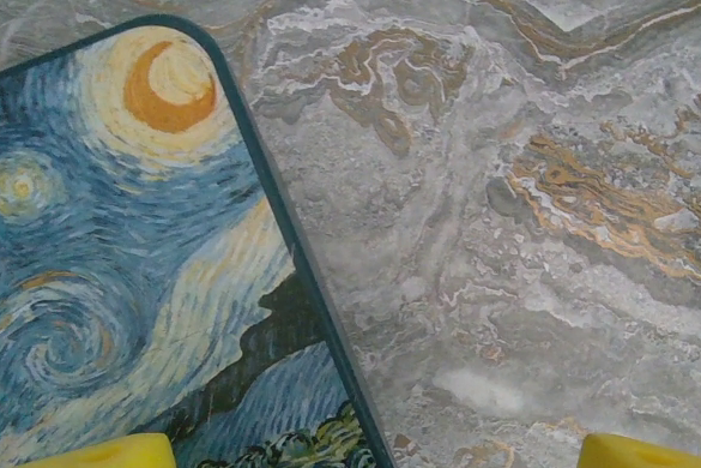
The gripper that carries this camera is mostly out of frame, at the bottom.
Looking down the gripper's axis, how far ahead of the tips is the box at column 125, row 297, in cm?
1.7 centimetres
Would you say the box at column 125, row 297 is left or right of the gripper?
Left
